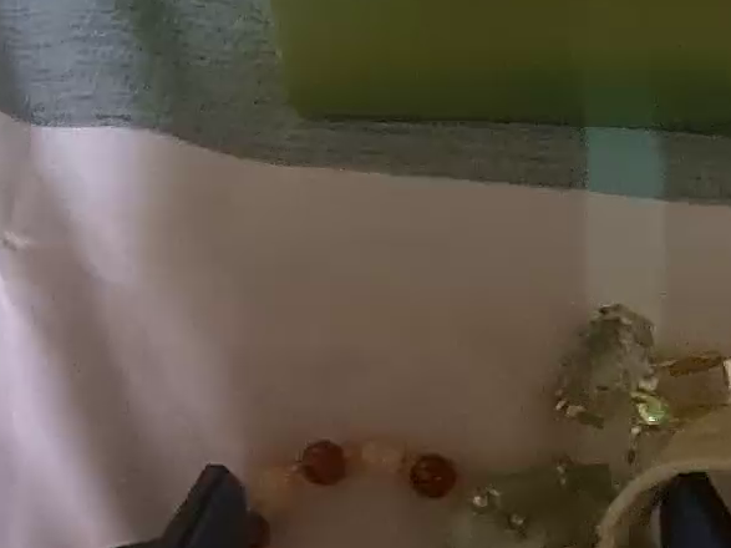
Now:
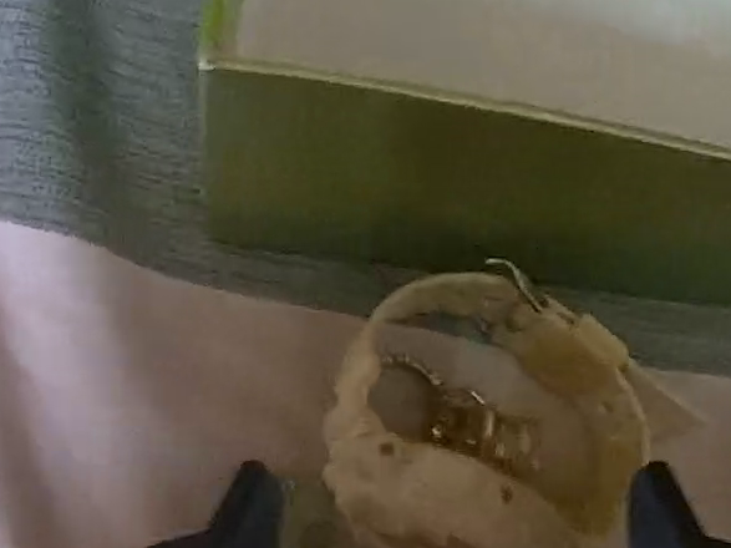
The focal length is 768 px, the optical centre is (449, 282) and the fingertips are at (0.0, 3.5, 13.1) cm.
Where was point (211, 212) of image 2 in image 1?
[289, 77]
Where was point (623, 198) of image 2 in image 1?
out of view
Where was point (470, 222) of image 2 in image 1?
[576, 51]
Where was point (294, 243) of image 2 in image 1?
[390, 105]
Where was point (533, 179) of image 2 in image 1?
out of view
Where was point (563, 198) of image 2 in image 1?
[677, 4]
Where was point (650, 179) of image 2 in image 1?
out of view
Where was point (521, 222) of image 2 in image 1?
[631, 47]
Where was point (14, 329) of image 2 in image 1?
[87, 240]
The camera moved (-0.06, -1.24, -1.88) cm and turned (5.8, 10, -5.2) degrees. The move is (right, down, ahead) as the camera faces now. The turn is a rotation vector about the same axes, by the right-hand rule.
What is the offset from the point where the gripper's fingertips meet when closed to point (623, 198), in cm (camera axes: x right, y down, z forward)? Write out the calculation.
Match in image 1: out of view, so can't triangulate
Estimated depth ≈ 12.5 cm
Right of the camera = (x - centre x) × depth / focal length = (623 - 449) × 12.5 / 768 = 2.8 cm
Down from the camera = (y - centre y) × depth / focal length = (198 - 282) × 12.5 / 768 = -1.4 cm
Offset = (right, down, depth) - fingertips = (2.8, -1.4, 12.5) - (0.0, 3.5, 13.1) = (2.8, -4.9, -0.6) cm
Is that point where the fingertips would close? no
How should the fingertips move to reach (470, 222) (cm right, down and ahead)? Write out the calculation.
Match in image 1: (576, 51)
Lens distortion: too large to triangulate
Estimated depth ≈ 14.0 cm
Right of the camera = (x - centre x) × depth / focal length = (470 - 449) × 14.0 / 768 = 0.4 cm
Down from the camera = (y - centre y) × depth / focal length = (222 - 282) × 14.0 / 768 = -1.1 cm
Offset = (right, down, depth) - fingertips = (0.4, -1.1, 14.0) - (0.0, 3.5, 13.1) = (0.4, -4.6, 0.9) cm
Is that point where the fingertips would close? no
